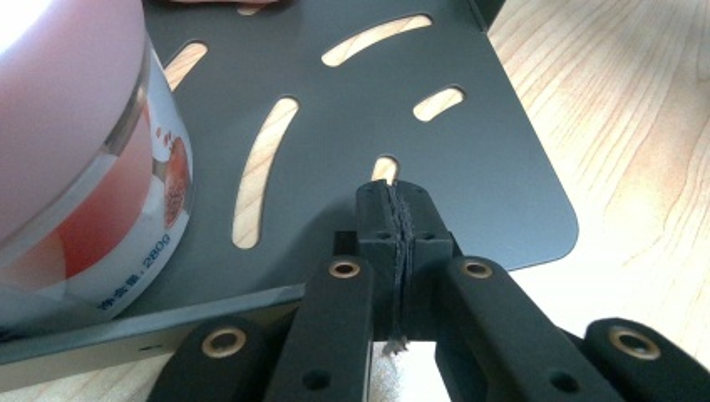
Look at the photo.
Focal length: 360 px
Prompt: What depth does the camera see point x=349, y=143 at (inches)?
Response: 4.9 inches, roughly.

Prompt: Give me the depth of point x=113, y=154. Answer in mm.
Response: Approximately 59 millimeters.

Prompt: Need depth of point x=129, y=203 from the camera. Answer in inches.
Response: I'd say 2.7 inches.

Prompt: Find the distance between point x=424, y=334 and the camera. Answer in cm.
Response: It's roughly 7.7 centimeters from the lens.

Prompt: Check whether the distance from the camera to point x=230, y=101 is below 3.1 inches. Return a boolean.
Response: False

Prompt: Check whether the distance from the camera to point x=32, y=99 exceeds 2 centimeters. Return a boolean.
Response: True

